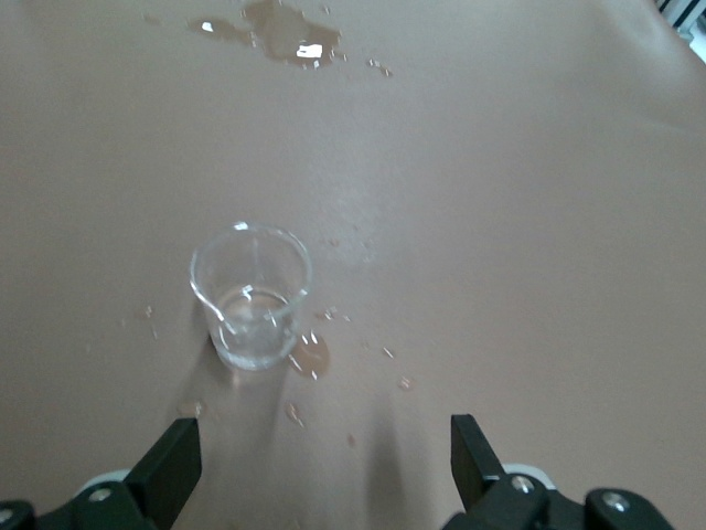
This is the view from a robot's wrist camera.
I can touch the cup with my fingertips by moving 49 mm left, 46 mm up and 91 mm forward.
